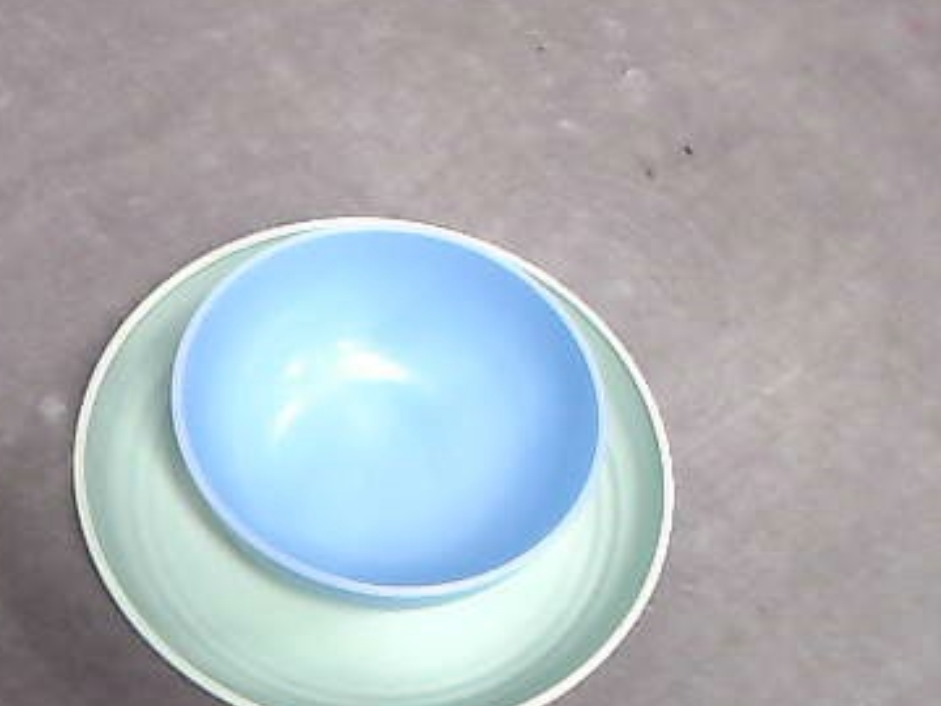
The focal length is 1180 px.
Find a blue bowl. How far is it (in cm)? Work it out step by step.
Location: (390, 398)
Edge pixels: (263, 255), (511, 565)
Size in the image = √((511 − 263)² + (565 − 255)²) = 397 px
Real size ≈ 13.4 cm
Distance = focal length × real size / size in the image = 1180 × 13.4 / 397 = 39.8 cm
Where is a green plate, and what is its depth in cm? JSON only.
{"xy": [309, 660], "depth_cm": 37.6}
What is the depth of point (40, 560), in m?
0.391
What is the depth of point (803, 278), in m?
0.495
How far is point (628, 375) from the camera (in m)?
0.433
